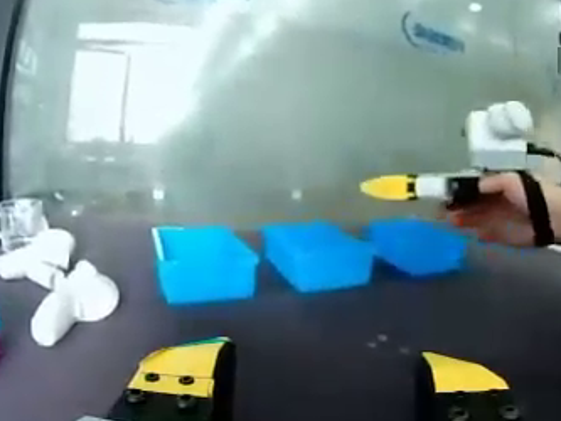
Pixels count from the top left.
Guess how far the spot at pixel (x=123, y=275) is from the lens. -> Its depth is about 46.1 cm.
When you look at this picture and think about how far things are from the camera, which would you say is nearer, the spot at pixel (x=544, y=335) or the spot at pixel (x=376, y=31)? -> That's the spot at pixel (x=544, y=335).
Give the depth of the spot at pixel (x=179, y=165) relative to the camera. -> The camera is 71.6 cm from the spot at pixel (x=179, y=165).
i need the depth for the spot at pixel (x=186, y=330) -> It's about 33.5 cm away.
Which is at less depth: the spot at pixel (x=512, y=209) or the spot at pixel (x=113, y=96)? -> The spot at pixel (x=512, y=209) is closer.
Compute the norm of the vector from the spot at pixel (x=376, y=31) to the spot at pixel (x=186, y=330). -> ~80.1 cm
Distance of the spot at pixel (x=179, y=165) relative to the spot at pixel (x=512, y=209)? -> The distance is about 61.1 cm.
